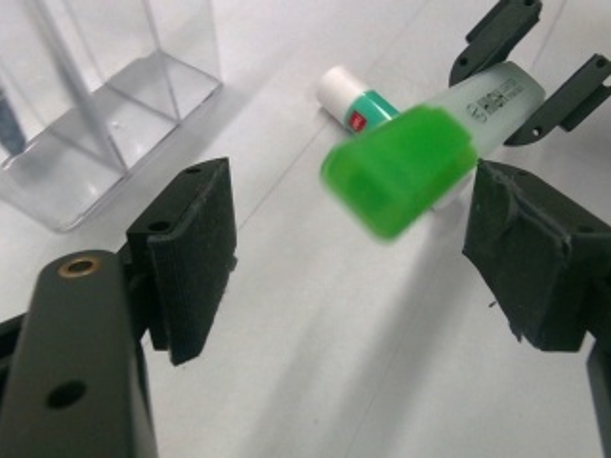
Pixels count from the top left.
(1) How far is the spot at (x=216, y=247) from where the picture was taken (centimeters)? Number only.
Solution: 10.0
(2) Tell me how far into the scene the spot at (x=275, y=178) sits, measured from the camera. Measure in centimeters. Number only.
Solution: 22.1
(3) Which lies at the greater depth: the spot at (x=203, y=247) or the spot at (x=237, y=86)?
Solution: spot at (x=237, y=86)
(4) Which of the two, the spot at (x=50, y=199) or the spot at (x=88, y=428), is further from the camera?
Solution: spot at (x=50, y=199)
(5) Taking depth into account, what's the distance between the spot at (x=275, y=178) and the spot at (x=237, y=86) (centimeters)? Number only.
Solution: 7.3
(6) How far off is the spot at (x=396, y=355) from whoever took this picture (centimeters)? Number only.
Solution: 17.6
